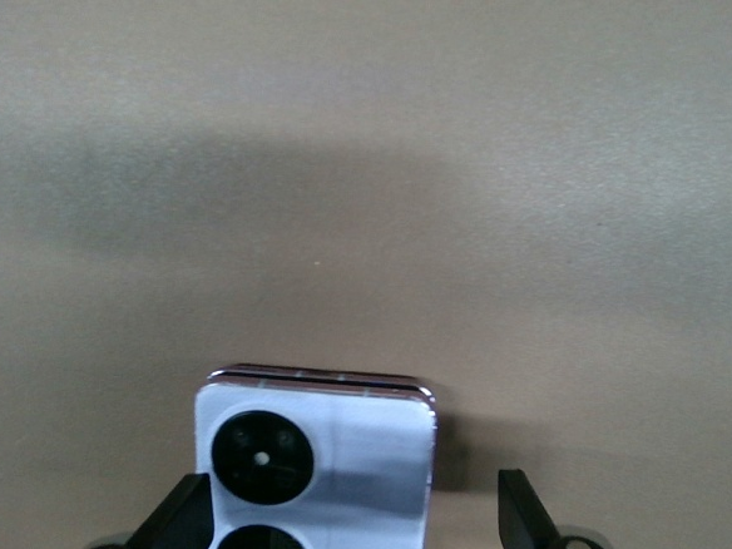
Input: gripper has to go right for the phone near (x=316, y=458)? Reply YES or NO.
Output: NO.
